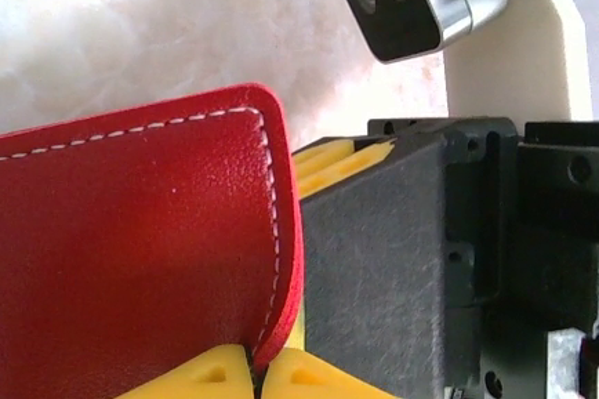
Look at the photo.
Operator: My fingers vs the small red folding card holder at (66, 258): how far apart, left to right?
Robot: left 1.2 in
